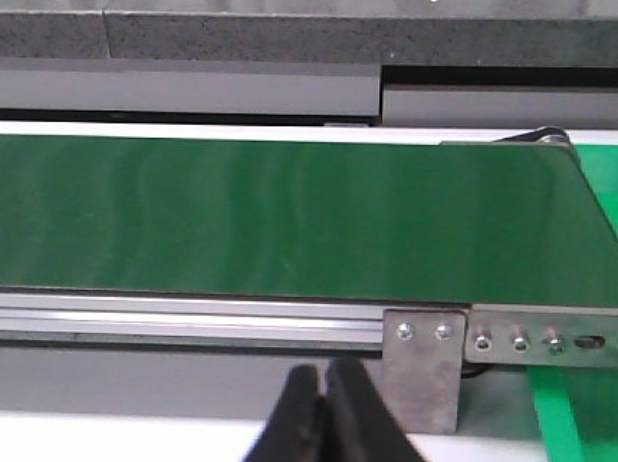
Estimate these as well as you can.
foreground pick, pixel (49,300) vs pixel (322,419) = Pixel (322,419).
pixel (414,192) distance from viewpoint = 36.5 cm.
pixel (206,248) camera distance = 32.4 cm.
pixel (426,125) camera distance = 60.7 cm.
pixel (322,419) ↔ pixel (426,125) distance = 53.6 cm.
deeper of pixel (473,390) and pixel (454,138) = Pixel (454,138).
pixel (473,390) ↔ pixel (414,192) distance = 10.3 cm.
